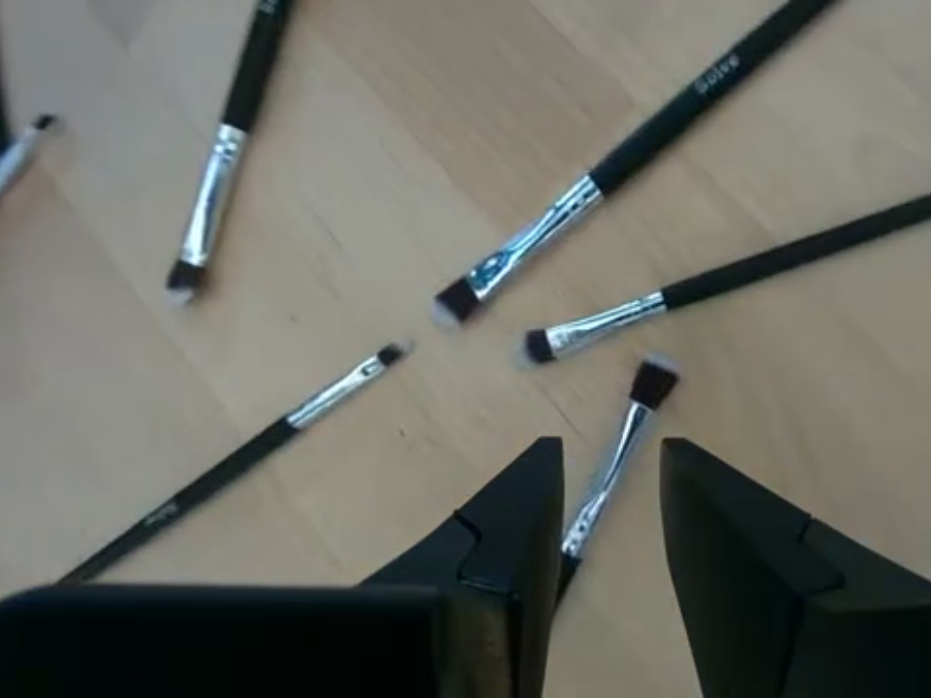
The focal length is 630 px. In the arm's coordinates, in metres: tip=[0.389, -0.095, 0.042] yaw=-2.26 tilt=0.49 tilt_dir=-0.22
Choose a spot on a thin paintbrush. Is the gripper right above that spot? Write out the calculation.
Thin paintbrush: at (615, 462)
Where the gripper would land: (638, 446)
Gap right in the picture ≈ -0.005 m
Gap up in the picture ≈ -0.004 m
Picture right, in the arm's axes = (cos(yaw), sin(yaw)) = (cos(-2.26), sin(-2.26)) = (-0.636, -0.772)
Picture up, in the arm's axes = (-sin(yaw), cos(yaw)) = (0.772, -0.636)
Move = gap right · picture right + gap up · picture up = -0.005 · (-0.636, -0.772) + (-0.004) · (0.772, -0.636) = (0.000, 0.006) m
Target = tip + move = (0.389, -0.095) + (0.000, 0.006) = (0.389, -0.089) m
Length of the move = √(0.000² + 0.006²) = 0.006 m
Lined up (within 0.02 m)? 0.006 < 0.02, so yes
